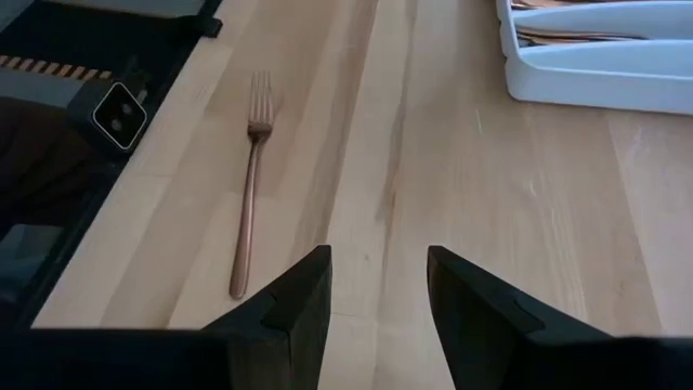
On which side of the long handle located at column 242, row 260, right or left as the camera sees it, should a brace go so it doesn't tip when the gripper pulls it sideways?
right
If the image were rotated a full 360 degrees, which side would the long handle be on, right or left?
left
